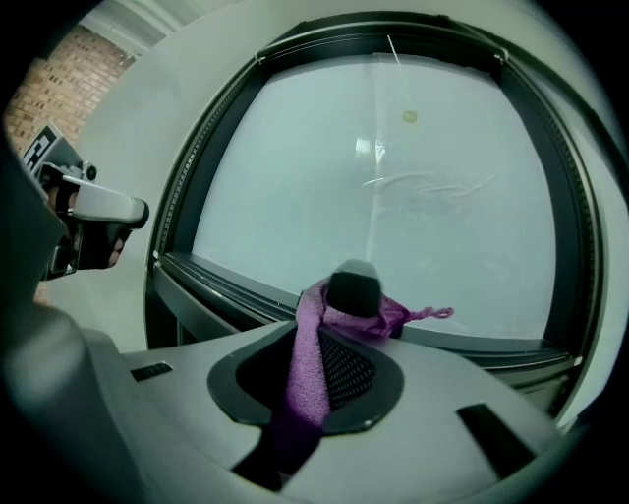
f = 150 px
What depth does the camera see the spot at (307,359) at, in meters? Number only.

0.091

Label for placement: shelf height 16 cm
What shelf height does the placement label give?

16 cm

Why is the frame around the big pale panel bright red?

It isn't red; the frame is black.

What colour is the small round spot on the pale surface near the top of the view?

The small round spot is yellowish.

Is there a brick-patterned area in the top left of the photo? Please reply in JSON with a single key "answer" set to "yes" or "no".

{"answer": "yes"}

